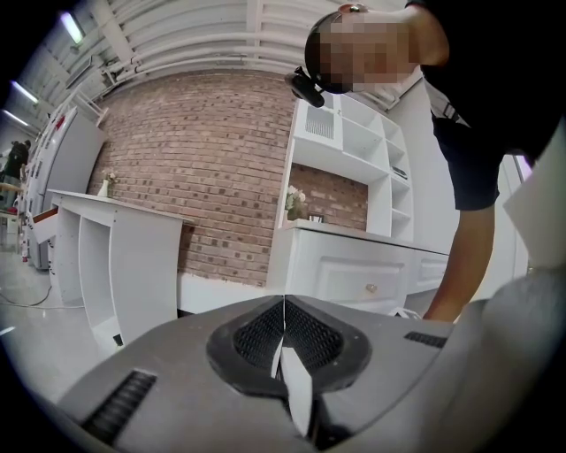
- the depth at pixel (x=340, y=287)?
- 27.4 cm.
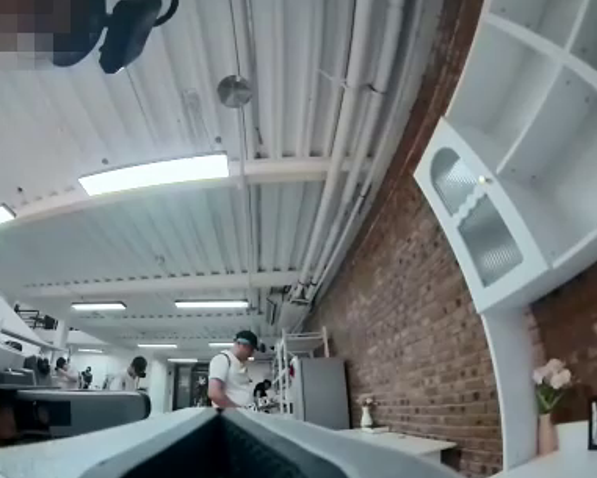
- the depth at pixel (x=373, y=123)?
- 157.8 cm.
